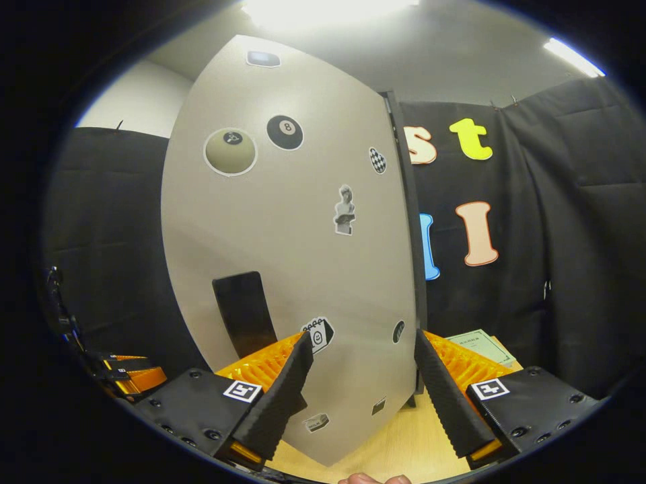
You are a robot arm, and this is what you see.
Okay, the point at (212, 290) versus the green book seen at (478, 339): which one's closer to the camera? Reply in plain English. The point at (212, 290) is closer to the camera.
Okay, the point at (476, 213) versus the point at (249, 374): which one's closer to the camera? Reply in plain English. The point at (249, 374) is closer to the camera.
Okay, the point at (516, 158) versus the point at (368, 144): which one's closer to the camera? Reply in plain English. The point at (368, 144) is closer to the camera.
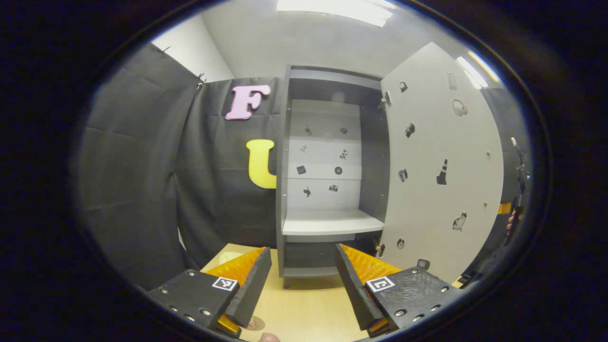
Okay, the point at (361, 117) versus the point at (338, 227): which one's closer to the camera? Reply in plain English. The point at (338, 227) is closer to the camera.
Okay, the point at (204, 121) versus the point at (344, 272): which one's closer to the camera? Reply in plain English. The point at (344, 272) is closer to the camera.
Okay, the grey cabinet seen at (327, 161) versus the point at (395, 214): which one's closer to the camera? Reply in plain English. The point at (395, 214) is closer to the camera.
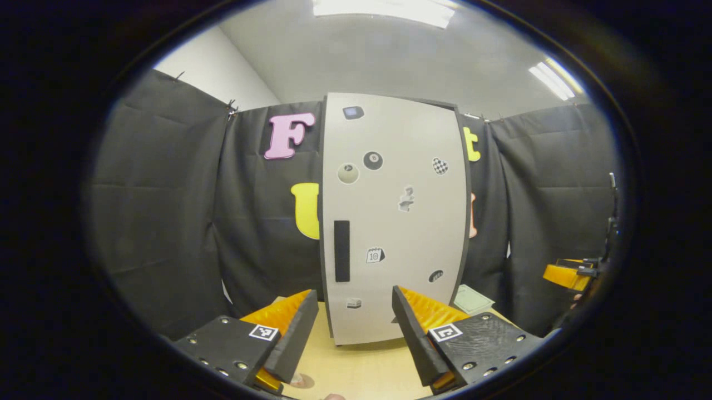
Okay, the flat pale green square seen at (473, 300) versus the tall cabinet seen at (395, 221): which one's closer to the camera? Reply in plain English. The tall cabinet is closer to the camera.
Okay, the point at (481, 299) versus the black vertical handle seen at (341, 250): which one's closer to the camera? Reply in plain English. The black vertical handle seen at (341, 250) is closer to the camera.
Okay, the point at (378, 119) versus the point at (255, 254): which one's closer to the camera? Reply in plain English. The point at (378, 119) is closer to the camera.
